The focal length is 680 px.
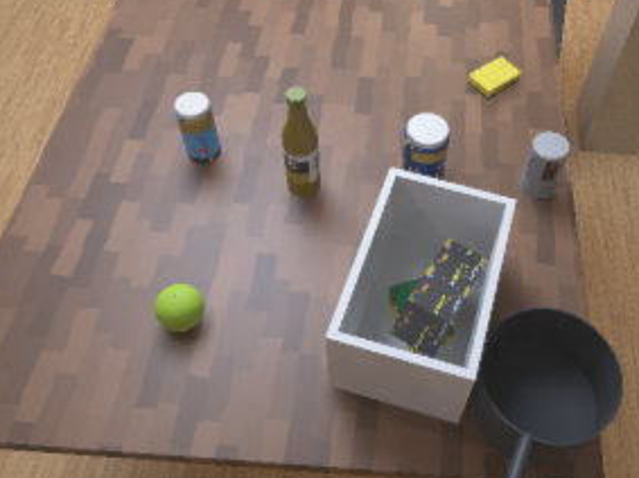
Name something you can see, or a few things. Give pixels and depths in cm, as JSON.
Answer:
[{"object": "sponge", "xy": [493, 77], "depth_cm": 135.4}, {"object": "bottle", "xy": [301, 147], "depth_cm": 112.2}, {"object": "jar", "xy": [197, 127], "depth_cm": 119.9}]

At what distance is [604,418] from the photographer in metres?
0.94

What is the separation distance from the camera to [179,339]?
3.604ft

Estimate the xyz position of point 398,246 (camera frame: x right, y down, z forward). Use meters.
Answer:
(0.139, 0.013, 1.168)

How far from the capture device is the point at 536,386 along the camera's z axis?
3.342 ft

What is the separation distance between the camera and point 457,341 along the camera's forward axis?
1.07 m

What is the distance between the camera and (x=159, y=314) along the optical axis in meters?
1.06

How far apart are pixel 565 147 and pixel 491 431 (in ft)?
1.63

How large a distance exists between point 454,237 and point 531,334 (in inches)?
8.01

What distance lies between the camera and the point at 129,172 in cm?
128.4

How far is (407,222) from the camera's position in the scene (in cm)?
113.5

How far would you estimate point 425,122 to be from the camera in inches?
45.55

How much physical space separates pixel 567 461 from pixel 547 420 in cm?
6.2

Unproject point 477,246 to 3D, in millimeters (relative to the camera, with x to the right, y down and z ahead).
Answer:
(267, 13, 1122)

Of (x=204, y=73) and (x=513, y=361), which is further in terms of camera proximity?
(x=204, y=73)

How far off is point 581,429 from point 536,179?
431 millimetres
